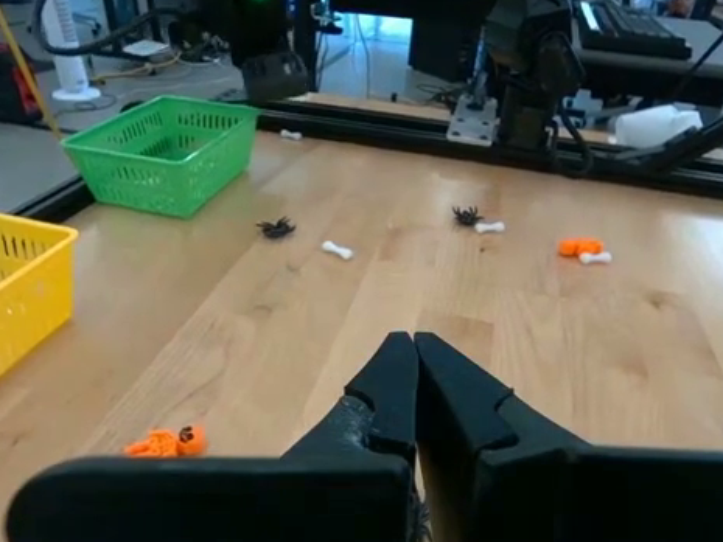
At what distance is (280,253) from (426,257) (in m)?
0.112

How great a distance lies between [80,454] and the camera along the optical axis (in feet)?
0.756

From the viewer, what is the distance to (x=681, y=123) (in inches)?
20.85

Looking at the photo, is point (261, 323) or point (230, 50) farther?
point (230, 50)

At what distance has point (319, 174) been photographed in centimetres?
50.4

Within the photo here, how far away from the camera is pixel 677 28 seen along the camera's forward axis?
924 millimetres

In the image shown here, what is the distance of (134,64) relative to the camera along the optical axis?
11.580ft

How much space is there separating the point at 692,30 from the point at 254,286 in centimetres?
100.1

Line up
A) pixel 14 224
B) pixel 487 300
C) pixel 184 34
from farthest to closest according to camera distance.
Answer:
pixel 184 34 > pixel 487 300 > pixel 14 224

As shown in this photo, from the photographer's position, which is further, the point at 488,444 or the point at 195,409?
the point at 195,409

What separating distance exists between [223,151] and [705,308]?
0.398 m

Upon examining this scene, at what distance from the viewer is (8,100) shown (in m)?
2.640

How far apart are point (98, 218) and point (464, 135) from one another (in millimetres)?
371

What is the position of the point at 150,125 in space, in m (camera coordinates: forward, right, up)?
(0.494, -0.208, 0.144)

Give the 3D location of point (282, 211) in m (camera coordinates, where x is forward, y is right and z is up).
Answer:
(0.438, -0.069, 0.051)

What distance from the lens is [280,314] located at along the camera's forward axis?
32.3cm

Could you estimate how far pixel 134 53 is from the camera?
3.484 m

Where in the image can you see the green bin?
(160, 152)
